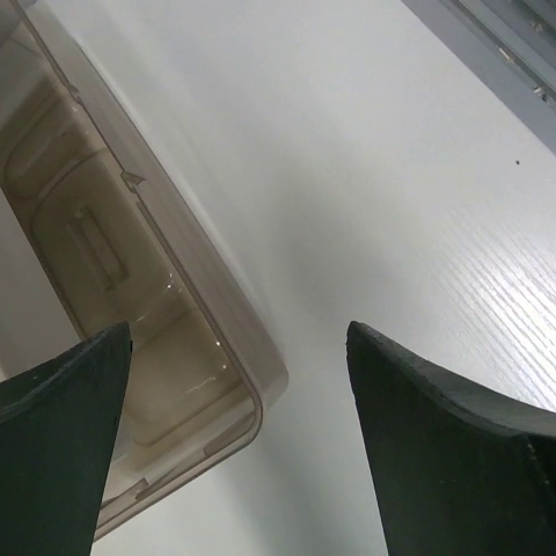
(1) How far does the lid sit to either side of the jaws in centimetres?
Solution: 10.5 centimeters left
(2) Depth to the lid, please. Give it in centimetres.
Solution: 41.1 centimeters
